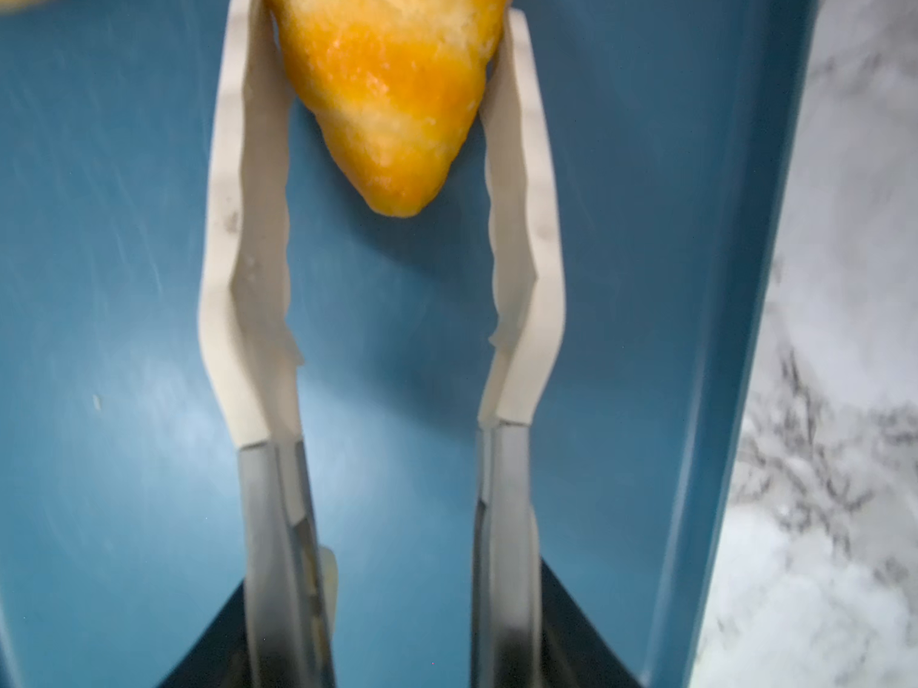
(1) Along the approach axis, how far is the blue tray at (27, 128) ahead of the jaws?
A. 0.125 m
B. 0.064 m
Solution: B.
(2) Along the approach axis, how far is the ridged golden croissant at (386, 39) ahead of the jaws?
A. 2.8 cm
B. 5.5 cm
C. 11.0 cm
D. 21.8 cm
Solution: A.
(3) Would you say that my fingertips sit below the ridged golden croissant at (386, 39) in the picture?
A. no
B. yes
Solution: B.
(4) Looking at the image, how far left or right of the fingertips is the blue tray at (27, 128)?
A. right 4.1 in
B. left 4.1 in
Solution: B.
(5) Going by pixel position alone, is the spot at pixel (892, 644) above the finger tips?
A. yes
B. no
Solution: B.
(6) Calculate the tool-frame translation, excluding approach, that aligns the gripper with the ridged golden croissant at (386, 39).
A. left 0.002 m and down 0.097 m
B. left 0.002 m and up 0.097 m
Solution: B.
